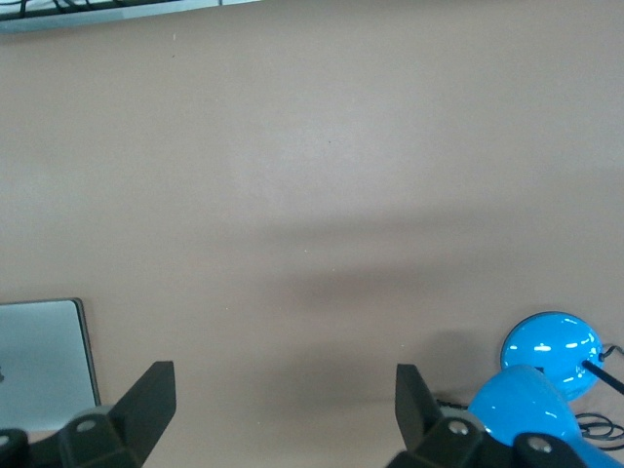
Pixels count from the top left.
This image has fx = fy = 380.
* **viewer distance to point (160, 449):** 608 millimetres.
* **dist point (307, 159) to point (160, 449):** 522 millimetres.
* **proximity winner point (236, 377) vs point (339, 35):** Point (339, 35).
* **range point (97, 57) to point (477, 104):** 534 millimetres.
